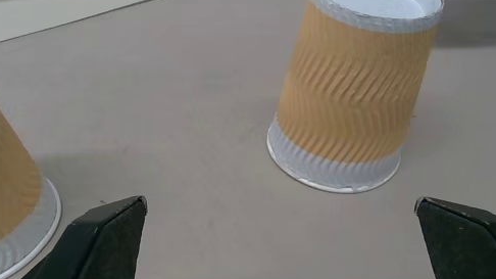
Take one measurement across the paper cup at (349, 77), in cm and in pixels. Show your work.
Actual size ~ 5.9 cm
Endpoints: (291, 61), (416, 96)
Size in the image = sqrt((416 - 291)**2 + (96 - 61)**2) = 130 px
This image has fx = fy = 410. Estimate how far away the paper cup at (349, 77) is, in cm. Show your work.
Depth = focal length * actual size / size in the image = 410 * 5.9 / 130 = 18.6 cm
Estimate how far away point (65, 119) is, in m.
0.231
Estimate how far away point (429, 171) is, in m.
0.221
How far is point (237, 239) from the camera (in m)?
0.187
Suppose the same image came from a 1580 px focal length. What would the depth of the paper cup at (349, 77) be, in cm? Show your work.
Depth = focal length * actual size / size in the image = 1580 * 5.9 / 130 = 71.7 cm
